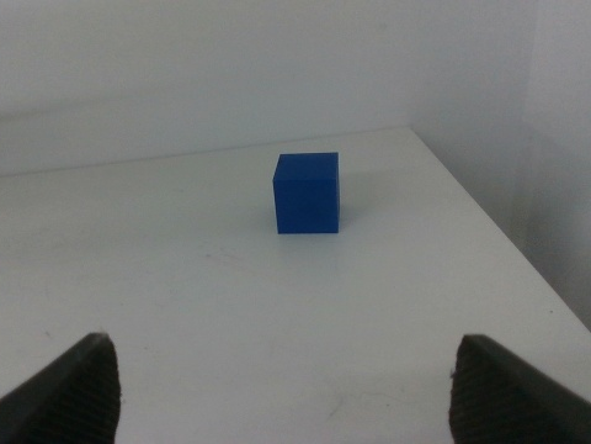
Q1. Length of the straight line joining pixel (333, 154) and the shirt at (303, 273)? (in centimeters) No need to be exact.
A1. no shirt visible

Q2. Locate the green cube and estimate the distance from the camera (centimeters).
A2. not in view

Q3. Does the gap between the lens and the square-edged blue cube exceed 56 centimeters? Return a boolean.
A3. false

